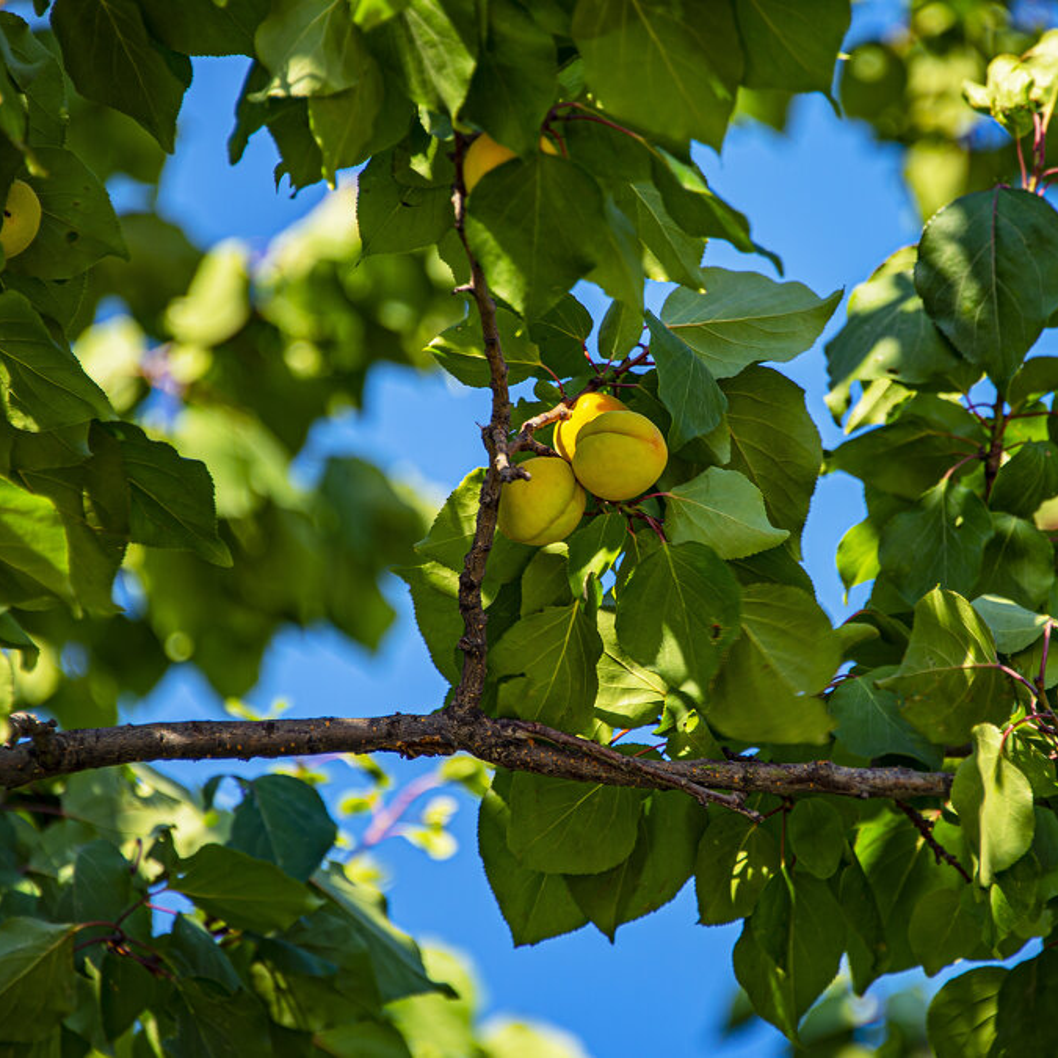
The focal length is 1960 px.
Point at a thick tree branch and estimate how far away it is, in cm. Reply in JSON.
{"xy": [419, 740], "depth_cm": 70.9}
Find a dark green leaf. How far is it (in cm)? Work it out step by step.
Location: (996, 275)
Endpoints: (988, 375), (1005, 188)
Size in the image = √((1005 - 988)² + (375 - 188)²) = 188 px
Physical size ≈ 7.8 cm
Depth = focal length · physical size / size in the image = 1960 · 7.8 / 188 = 81.3 cm
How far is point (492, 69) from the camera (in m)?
0.597
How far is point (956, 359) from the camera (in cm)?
82.4
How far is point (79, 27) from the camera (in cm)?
70.8
